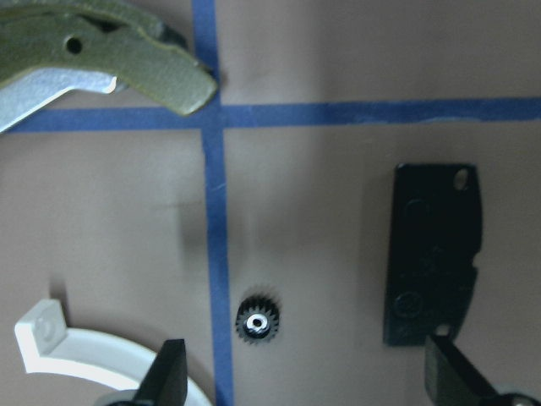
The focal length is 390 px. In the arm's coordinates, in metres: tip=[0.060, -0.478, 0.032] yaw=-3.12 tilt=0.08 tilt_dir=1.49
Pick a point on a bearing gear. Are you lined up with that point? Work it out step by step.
Bearing gear: pixel (258, 315)
Where the gripper would land: (298, 302)
Error right in the picture: about -0.020 m
Error up in the picture: about -0.003 m
Picture right, in the arm's axes = (cos(yaw), sin(yaw)) = (cos(-3.12), sin(-3.12)) = (-1.000, -0.022)
Picture up, in the arm's axes = (-sin(yaw), cos(yaw)) = (0.022, -1.000)
Move = error right * picture right + error up * picture up = -0.020 * (-1.000, -0.022) + (-0.003) * (0.022, -1.000) = (0.020, 0.003) m
Target = tip + move = (0.060, -0.478) + (0.020, 0.003) = (0.080, -0.475) m
Distance to move = sqrt(0.020^2 + 0.003^2) = 0.02022 m
Lined up (within 0.02 m)? 0.02022 >= 0.02, so no
